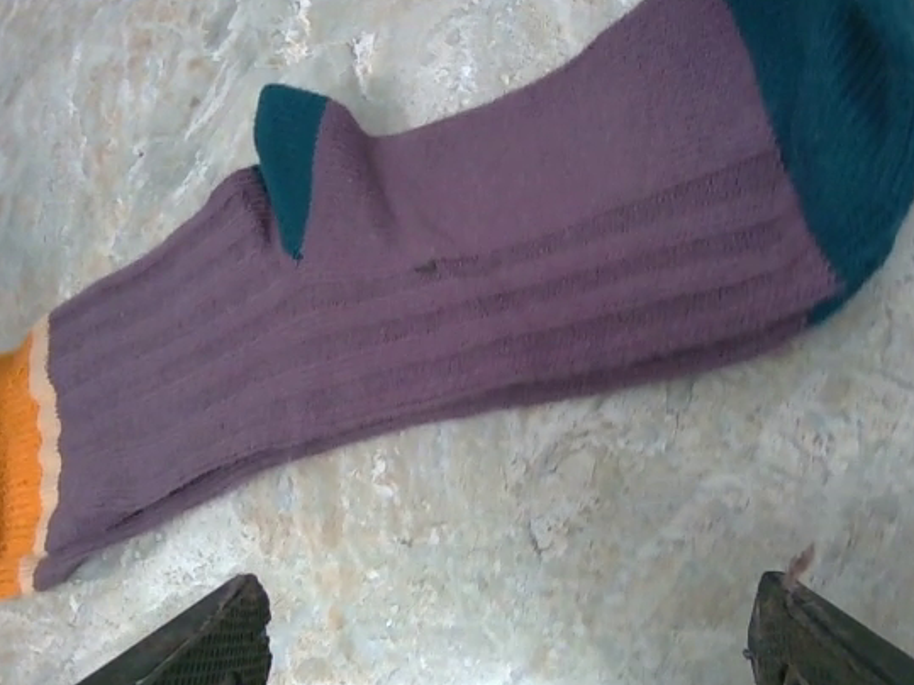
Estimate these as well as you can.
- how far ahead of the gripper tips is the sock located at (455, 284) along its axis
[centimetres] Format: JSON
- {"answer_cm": 8.1}
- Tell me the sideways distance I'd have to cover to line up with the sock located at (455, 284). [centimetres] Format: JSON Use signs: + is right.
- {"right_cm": -1.3}
